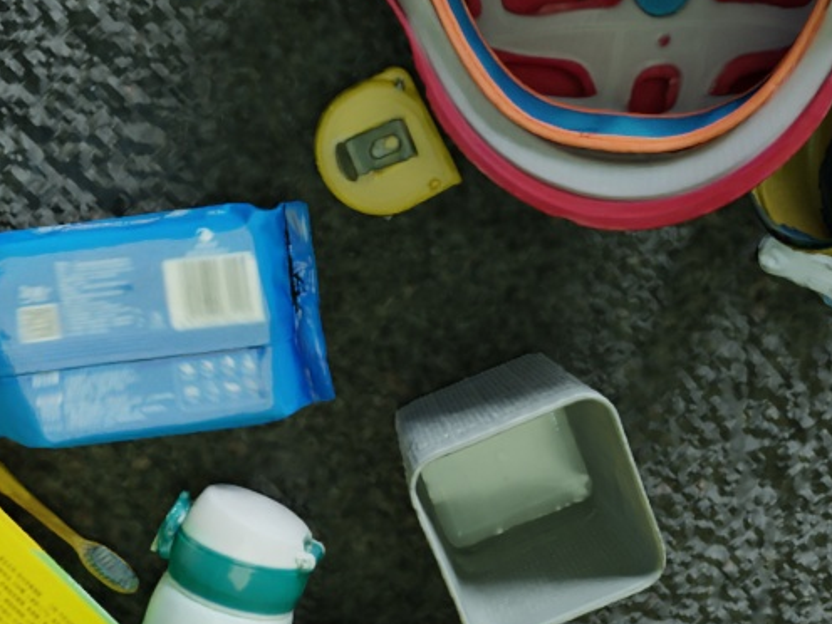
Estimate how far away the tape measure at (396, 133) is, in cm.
66.6
